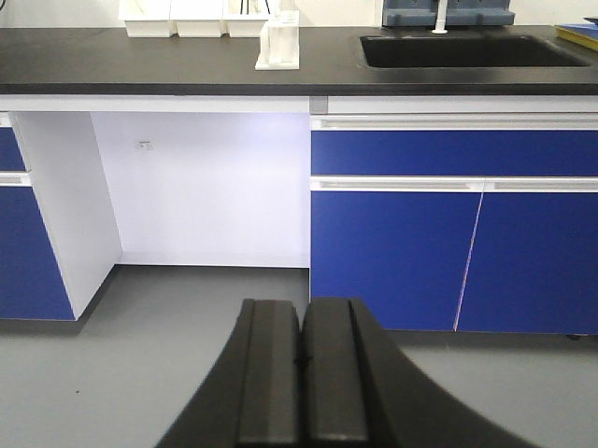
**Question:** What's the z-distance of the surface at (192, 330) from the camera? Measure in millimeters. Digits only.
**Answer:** 1355

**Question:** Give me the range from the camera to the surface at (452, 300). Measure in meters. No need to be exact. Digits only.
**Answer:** 1.20

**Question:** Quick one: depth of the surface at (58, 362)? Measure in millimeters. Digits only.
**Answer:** 1263

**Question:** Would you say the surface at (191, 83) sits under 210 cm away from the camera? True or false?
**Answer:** True.

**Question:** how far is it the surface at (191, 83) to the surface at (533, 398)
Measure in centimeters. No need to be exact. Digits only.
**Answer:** 108

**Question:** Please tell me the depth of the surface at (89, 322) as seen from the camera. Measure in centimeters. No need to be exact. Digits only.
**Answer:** 140

